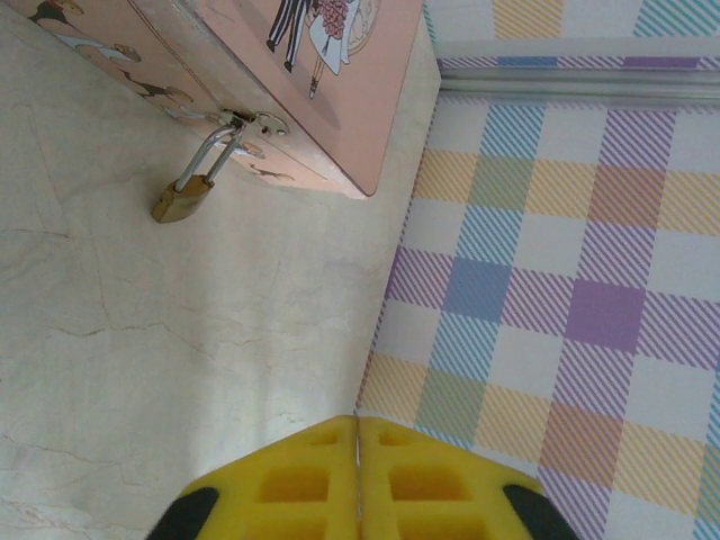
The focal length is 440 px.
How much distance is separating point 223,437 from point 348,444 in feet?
1.037

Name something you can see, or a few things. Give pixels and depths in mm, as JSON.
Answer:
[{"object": "padlock", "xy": [182, 199], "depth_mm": 239}]

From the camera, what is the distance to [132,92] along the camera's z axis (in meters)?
0.224

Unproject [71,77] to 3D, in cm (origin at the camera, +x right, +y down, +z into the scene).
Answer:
(-12.7, -8.7, 19.6)

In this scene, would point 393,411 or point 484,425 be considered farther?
point 393,411

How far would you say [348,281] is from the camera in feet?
1.710

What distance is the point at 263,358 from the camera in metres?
0.388

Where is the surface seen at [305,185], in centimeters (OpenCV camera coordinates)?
(-3.4, -6.2, 31.7)

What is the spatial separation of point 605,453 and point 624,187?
1.216 ft

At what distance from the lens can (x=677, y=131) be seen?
0.625 m

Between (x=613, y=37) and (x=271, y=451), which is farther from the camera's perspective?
(x=613, y=37)

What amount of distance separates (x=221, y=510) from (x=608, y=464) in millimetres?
653

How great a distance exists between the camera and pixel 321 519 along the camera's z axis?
5.7cm

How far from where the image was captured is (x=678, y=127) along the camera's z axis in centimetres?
62.6

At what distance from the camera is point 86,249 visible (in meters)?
0.218

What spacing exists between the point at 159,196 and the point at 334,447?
22.0 centimetres

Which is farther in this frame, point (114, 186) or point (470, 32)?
point (470, 32)

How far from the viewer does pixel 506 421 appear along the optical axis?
619 millimetres
